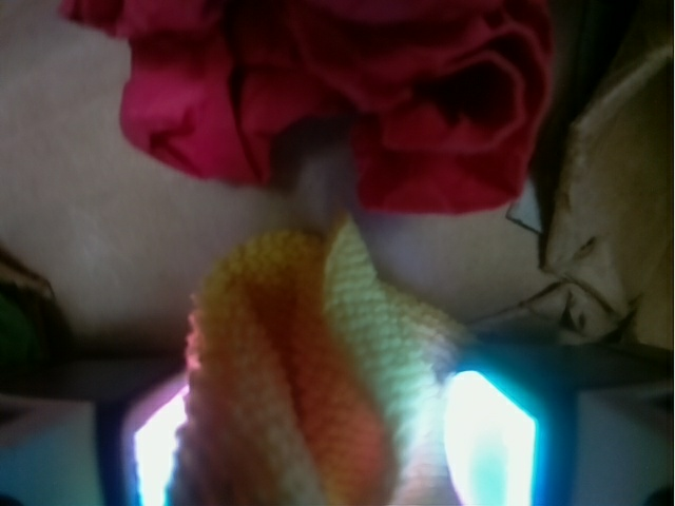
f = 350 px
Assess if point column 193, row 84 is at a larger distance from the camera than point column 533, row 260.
No
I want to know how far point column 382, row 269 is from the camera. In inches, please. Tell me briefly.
Looks like 2.6in.
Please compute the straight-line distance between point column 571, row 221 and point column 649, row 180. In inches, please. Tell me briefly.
~0.8in
